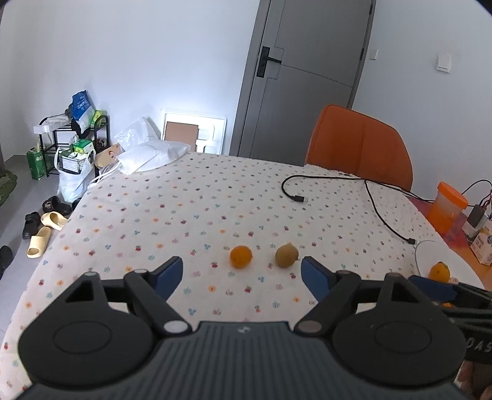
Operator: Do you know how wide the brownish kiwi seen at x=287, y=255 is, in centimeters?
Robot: 3.0 cm
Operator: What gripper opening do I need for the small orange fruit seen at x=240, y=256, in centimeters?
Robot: 2.5 cm
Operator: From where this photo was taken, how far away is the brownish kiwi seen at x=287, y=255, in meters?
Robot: 0.254 m
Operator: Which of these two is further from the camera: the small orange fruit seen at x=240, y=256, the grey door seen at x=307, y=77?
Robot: the grey door
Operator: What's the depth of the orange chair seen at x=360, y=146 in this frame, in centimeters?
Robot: 75.1 cm
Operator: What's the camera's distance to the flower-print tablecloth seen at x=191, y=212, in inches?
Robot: 12.4 in
